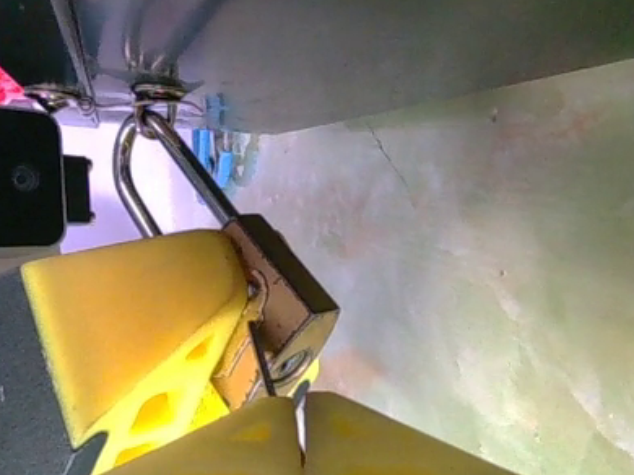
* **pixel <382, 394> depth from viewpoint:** 0.216m
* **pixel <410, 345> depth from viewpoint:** 0.193m
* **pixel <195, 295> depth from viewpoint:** 0.109m
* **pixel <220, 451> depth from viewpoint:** 0.076m
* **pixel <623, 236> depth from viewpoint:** 0.110m
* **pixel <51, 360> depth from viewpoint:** 0.108m
